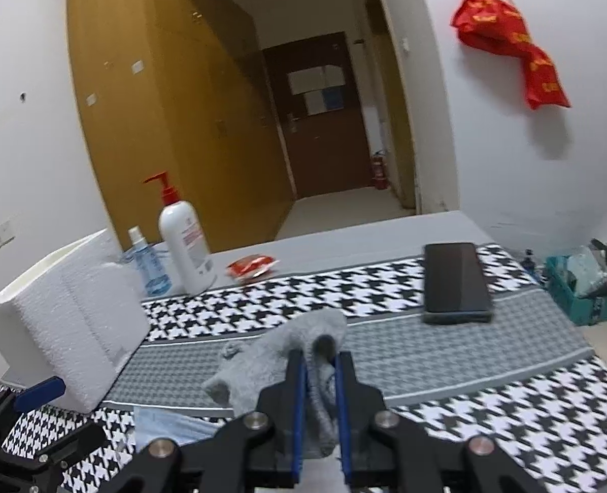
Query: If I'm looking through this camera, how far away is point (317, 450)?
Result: 0.11 m
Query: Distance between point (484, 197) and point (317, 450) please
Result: 1.40 m
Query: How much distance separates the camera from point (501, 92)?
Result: 1.01 m
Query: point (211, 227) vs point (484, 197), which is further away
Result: Point (211, 227)
